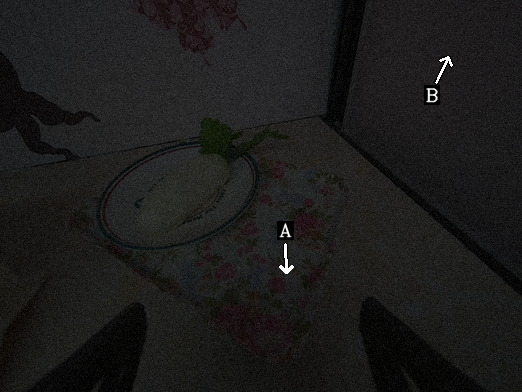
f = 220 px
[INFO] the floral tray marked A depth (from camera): 217 millimeters
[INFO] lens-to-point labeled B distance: 281 millimeters
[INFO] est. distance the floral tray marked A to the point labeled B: 320 millimeters
